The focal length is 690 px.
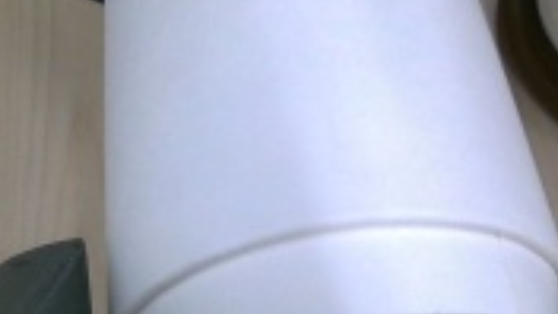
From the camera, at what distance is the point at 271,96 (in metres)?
0.075

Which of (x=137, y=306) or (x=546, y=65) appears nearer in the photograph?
(x=137, y=306)

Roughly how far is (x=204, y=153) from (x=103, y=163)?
163 millimetres

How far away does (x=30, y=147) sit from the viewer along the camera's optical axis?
22.7cm

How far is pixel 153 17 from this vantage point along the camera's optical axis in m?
0.091

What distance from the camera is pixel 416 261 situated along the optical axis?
0.214 feet

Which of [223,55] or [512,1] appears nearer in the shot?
[223,55]

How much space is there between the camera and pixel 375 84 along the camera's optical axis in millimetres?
76

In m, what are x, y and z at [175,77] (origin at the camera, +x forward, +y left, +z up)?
(0.081, 0.012, 0.009)

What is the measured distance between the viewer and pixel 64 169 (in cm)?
22.7

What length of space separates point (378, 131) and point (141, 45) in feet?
0.109

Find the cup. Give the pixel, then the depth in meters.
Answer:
[334,252], 0.065 meters

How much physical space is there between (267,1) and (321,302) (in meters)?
0.036

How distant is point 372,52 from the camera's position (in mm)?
78

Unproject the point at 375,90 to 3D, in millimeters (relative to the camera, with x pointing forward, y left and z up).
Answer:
(75, -10, 7)

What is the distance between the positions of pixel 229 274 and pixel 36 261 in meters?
0.032

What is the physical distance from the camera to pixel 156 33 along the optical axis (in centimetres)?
8.7
